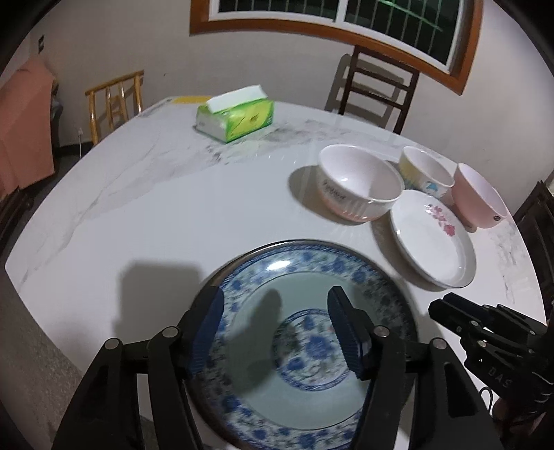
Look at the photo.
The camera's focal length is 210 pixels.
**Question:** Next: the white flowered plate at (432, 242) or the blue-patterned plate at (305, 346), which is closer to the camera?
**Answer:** blue-patterned plate

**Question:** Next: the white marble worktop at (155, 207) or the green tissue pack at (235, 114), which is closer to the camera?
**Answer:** white marble worktop

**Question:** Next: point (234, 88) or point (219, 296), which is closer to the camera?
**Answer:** point (219, 296)

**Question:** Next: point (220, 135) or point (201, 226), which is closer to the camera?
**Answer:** point (201, 226)

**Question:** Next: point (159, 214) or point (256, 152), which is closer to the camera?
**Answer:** point (159, 214)

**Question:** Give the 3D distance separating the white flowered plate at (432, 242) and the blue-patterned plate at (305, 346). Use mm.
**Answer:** 249

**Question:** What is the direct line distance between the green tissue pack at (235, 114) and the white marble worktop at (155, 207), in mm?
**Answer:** 213

